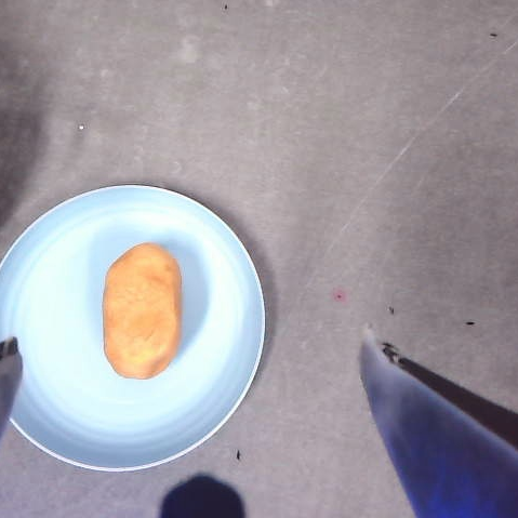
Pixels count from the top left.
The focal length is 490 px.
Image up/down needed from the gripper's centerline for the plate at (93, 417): down
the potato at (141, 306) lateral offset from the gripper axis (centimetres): left by 3
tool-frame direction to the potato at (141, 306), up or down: down
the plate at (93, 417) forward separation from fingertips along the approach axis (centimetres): 16
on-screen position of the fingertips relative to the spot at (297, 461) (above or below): above
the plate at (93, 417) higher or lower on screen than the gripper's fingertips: lower
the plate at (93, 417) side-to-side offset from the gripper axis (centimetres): left by 7
